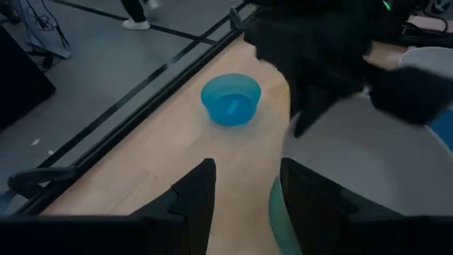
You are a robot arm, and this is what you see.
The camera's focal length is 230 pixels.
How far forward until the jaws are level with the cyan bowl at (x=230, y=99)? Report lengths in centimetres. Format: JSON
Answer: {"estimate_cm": 39.8}
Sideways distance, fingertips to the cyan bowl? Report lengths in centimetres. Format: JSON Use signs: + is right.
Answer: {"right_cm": -0.7}
